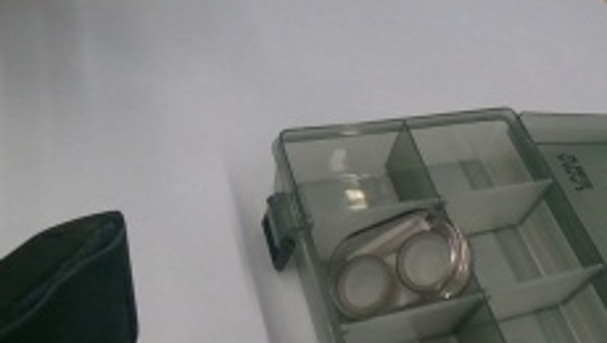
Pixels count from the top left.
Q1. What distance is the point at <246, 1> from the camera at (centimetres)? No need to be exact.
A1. 38 cm.

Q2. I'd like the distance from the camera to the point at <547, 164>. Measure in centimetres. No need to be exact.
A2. 28 cm.

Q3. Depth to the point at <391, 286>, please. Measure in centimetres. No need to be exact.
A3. 24 cm.

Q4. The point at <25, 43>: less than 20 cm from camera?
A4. No.

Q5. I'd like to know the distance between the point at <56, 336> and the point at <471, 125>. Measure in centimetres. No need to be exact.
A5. 26 cm.

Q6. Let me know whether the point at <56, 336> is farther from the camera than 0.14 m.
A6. No.

